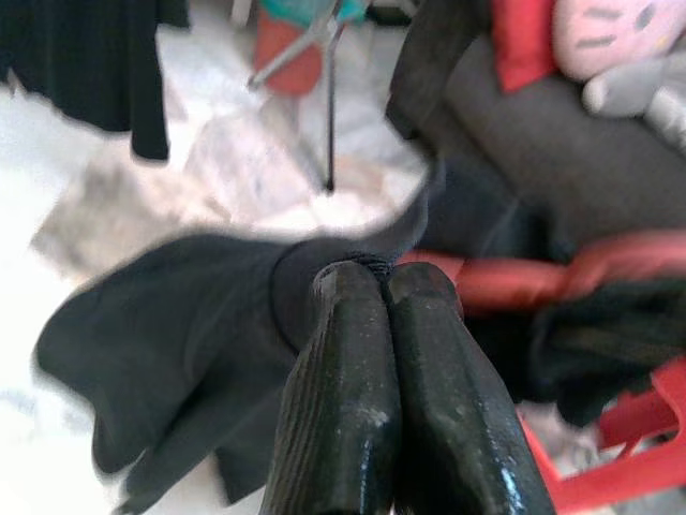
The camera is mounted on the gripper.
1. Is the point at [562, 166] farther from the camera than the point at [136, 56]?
Yes
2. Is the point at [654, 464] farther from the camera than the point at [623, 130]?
No
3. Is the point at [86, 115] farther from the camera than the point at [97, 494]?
Yes
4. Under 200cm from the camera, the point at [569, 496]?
Yes
